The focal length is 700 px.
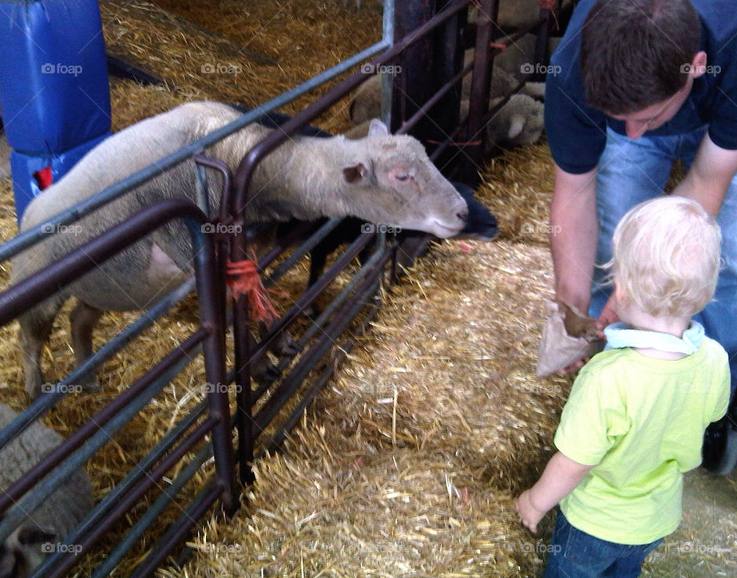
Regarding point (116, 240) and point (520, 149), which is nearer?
point (116, 240)

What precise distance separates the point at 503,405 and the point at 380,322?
2.73 feet

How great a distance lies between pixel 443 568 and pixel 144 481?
3.16 ft

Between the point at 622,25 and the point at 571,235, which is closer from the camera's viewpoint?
the point at 622,25

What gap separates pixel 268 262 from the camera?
2.55m

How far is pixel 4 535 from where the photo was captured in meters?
1.72

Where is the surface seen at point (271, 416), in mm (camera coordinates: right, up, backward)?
(-386, -504, -2786)

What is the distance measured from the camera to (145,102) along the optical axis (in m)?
5.65

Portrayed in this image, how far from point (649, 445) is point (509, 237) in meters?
2.87

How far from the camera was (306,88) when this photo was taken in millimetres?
2517

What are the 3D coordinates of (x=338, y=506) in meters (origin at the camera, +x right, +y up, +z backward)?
(-0.10, -0.75, -2.43)

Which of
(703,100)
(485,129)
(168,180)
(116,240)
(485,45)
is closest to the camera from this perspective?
(116,240)

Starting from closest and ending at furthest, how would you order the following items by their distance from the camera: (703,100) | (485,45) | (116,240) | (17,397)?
1. (116,240)
2. (703,100)
3. (17,397)
4. (485,45)

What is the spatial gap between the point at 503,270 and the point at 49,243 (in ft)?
7.81

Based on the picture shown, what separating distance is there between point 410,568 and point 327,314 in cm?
130

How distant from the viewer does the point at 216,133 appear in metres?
2.14

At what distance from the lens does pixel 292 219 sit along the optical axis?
10.7 feet

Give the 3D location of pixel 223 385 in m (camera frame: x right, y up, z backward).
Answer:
(-0.46, -0.31, -2.24)

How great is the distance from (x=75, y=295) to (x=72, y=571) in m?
1.12

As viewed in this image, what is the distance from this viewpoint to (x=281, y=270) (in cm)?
271

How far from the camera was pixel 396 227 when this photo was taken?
11.6 feet

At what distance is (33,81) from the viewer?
12.6 feet
